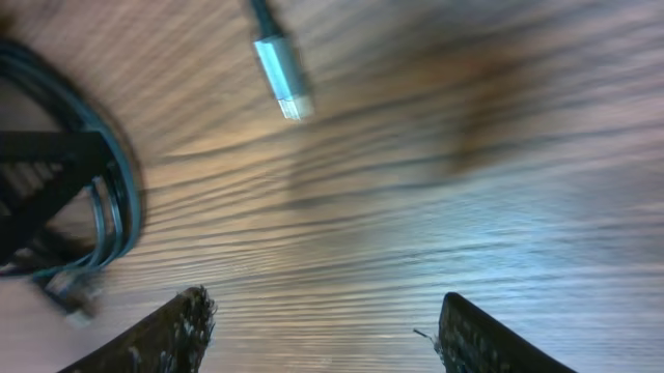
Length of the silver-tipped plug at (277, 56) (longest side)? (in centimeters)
3.1 centimetres
